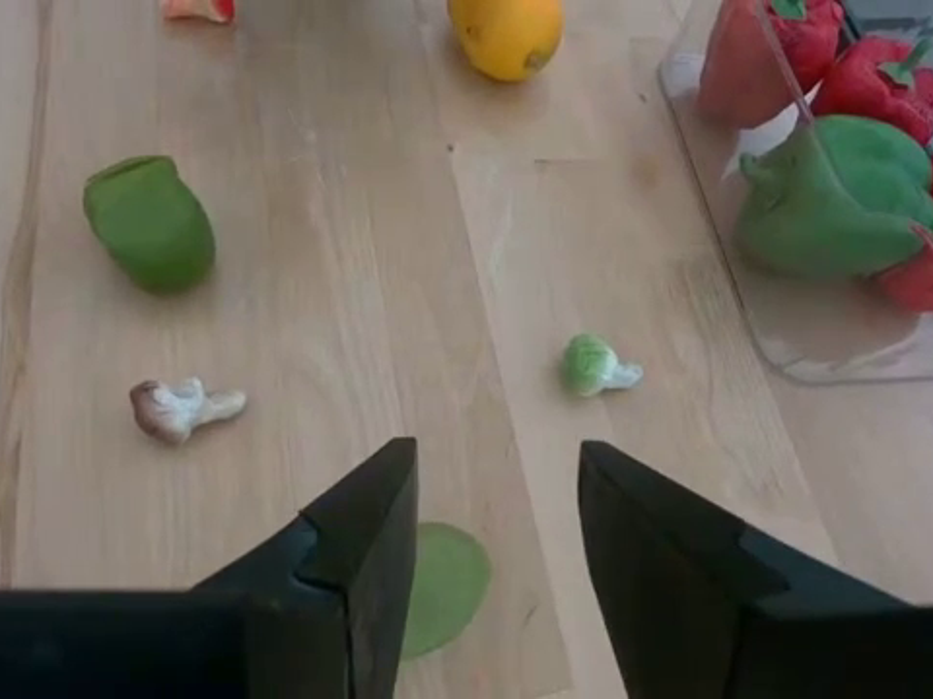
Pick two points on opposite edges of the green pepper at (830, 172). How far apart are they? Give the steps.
Actual size ~ 7.9 cm
Opposite edges: (823, 117), (844, 276)
Size in the image = sqrt((844 - 823)**2 + (276 - 117)**2) = 160 px
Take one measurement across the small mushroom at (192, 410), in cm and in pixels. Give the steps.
Actual size ~ 3.8 cm
Opposite edges: (135, 413), (244, 408)
Size in the image = sqrt((244 - 135)**2 + (413 - 408)**2) = 109 px
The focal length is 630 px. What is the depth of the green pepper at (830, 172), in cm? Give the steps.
Distance = focal length * actual size / size in the image = 630 * 7.9 / 160 = 31.1 cm
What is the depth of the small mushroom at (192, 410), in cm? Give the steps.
Distance = focal length * actual size / size in the image = 630 * 3.8 / 109 = 22.0 cm
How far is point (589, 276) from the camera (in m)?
0.32
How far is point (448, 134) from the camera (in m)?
0.34
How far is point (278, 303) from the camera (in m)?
0.27
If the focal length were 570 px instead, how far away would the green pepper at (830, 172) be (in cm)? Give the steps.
Distance = focal length * actual size / size in the image = 570 * 7.9 / 160 = 28.1 cm
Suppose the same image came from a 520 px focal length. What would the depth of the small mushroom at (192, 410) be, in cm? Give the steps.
Distance = focal length * actual size / size in the image = 520 * 3.8 / 109 = 18.1 cm
